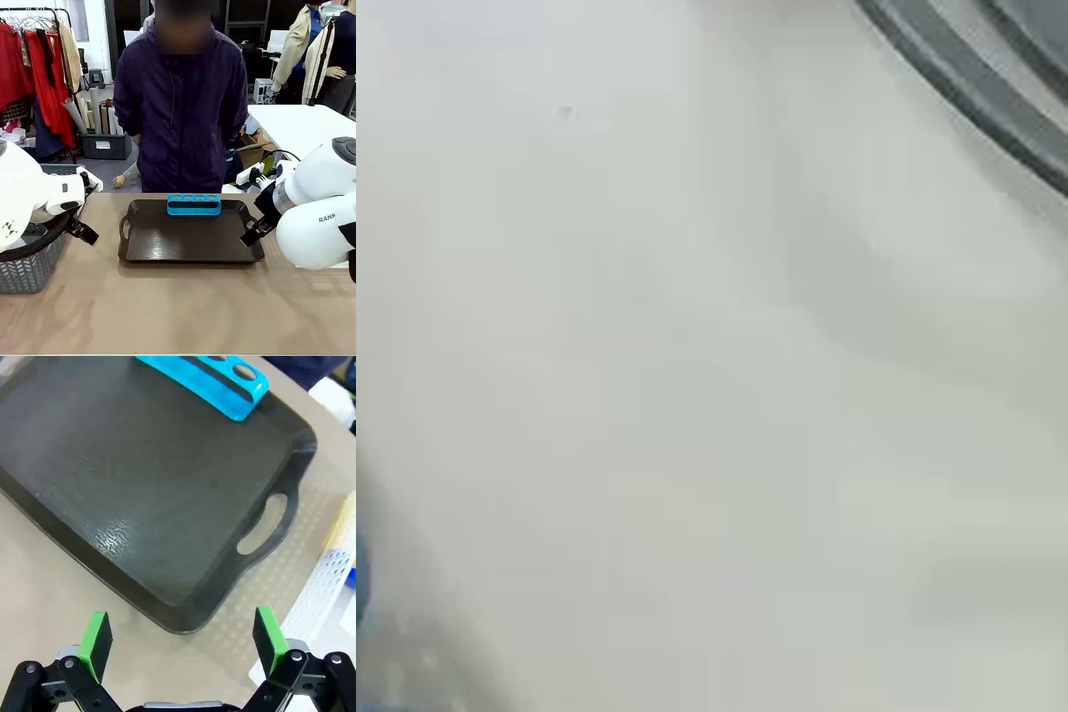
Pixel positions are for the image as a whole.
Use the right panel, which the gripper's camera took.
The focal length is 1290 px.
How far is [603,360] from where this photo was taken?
27.8cm

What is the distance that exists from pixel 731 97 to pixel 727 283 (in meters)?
0.043

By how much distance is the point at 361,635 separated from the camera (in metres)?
0.282

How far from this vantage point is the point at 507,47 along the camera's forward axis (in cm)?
30.7

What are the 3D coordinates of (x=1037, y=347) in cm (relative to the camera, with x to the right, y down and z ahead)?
(6.3, -0.3, 24.8)

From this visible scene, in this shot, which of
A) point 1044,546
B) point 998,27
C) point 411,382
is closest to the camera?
point 1044,546

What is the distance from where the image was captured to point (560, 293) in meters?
0.285

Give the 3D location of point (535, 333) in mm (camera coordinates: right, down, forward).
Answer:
(-39, -6, 285)

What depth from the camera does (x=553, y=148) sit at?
295mm

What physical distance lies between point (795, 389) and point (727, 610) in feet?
0.153

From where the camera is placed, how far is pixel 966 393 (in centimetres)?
25.0

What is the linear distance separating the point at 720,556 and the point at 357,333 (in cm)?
10.7

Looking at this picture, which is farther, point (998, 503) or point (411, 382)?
point (411, 382)

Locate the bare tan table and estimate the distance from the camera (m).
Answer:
(870, 610), 0.246 m

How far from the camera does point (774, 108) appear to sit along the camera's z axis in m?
0.279

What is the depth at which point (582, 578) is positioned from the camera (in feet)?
0.879

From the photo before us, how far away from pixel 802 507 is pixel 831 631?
0.084 feet

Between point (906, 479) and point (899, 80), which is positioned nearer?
point (906, 479)
